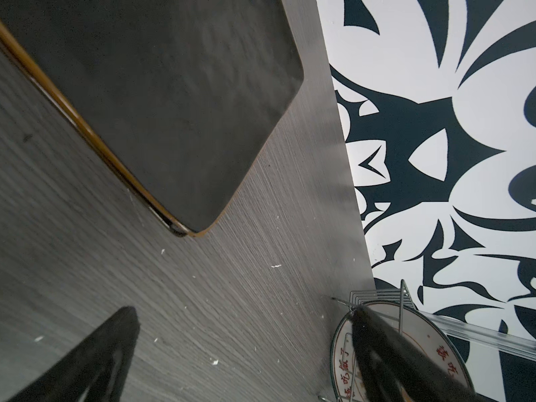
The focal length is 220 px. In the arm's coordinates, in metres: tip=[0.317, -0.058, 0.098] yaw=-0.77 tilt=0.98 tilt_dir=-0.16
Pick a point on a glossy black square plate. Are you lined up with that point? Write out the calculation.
Glossy black square plate: at (155, 104)
Going straight down, the gripper lands at: (138, 277)
Error right in the image ≈ -0.013 m (measured in the arm's xy plane; from this camera angle, the point appears right of the landing spot)
Error up in the image ≈ 0.094 m
Image right, in the arm's axes = (cos(yaw), sin(yaw)) = (cos(-0.77), sin(-0.77)) = (0.718, -0.696)
Image up, in the arm's axes = (-sin(yaw), cos(yaw)) = (0.696, 0.718)
Move = error right · image right + error up · image up = -0.013 · (0.718, -0.696) + 0.094 · (0.696, 0.718) = (0.056, 0.077) m
New position = tip + move = (0.317, -0.058) + (0.056, 0.077) = (0.373, 0.019) m
Length of the move = √(0.056² + 0.077²) = 0.095 m
Lined up (within 0.02 m)? 0.095 ≥ 0.02, so no
